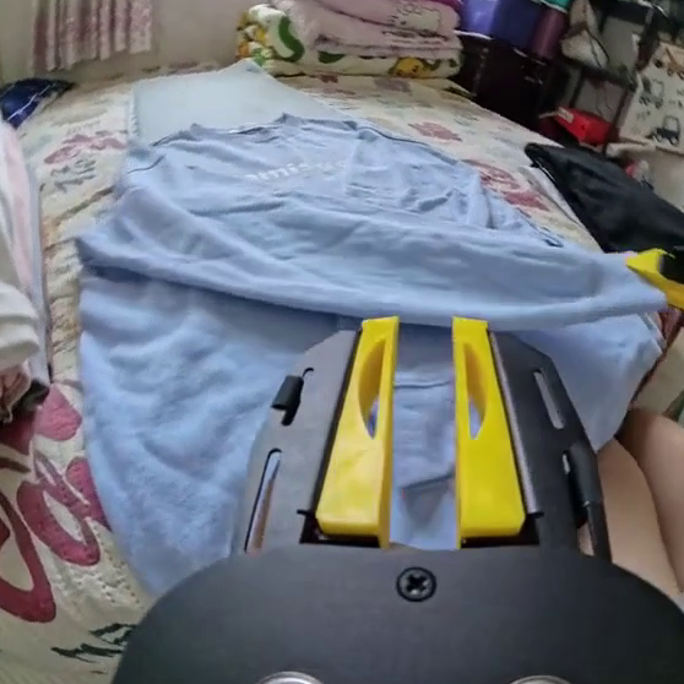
Question: Which is nearer in depth, pixel 304,102 or pixel 178,468?
A) pixel 304,102
B) pixel 178,468
Answer: B)

Question: How far is pixel 197,399 away from pixel 304,102?
A) 159.4 centimetres
B) 409.6 centimetres
C) 255.5 centimetres
D) 99.5 centimetres
Answer: D)

Question: Pixel 548,91 vs pixel 321,70: how much deeper into the scene is the first?
A) 47.9 centimetres
B) 94.1 centimetres
C) 24.4 centimetres
Answer: A)

Question: Pixel 642,535 and pixel 573,87: which one is nearer to the camera?
A) pixel 573,87
B) pixel 642,535
Answer: B)

Question: Now find how far pixel 321,70 is from pixel 573,87.
A) 115.1 centimetres
B) 205.0 centimetres
Answer: B)

Question: Give me the range from the camera to pixel 197,399.
A) 26.1 centimetres
B) 37.2 centimetres
Answer: A)

